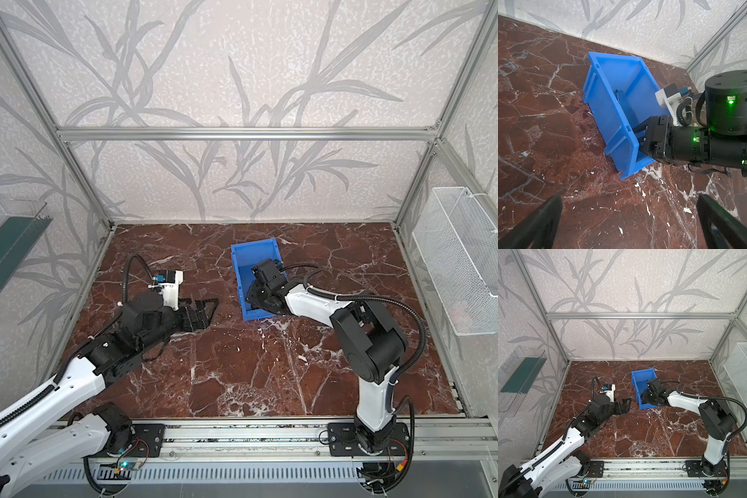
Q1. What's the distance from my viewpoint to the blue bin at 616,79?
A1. 385 millimeters

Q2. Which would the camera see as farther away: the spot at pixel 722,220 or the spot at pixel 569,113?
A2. The spot at pixel 569,113

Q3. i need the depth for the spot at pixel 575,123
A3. 326 millimeters

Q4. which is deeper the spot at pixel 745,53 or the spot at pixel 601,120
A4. The spot at pixel 745,53

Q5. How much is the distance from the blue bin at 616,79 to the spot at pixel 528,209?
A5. 315 millimeters

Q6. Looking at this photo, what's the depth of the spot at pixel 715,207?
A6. 74 millimeters

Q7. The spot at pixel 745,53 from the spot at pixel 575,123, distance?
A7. 765 millimeters

